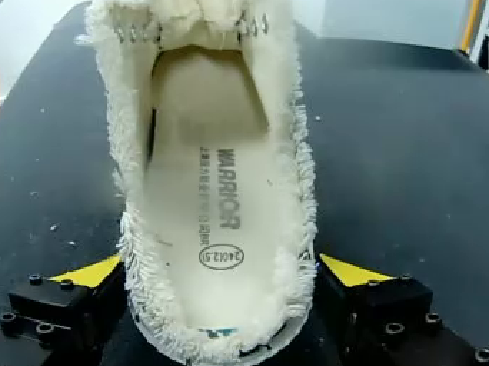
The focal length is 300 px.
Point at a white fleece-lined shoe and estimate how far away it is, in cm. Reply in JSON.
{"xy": [198, 52], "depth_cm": 15.5}
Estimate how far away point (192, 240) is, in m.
0.116
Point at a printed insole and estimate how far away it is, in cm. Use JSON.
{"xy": [210, 176], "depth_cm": 13.9}
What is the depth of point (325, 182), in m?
0.173
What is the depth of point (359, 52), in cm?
33.5
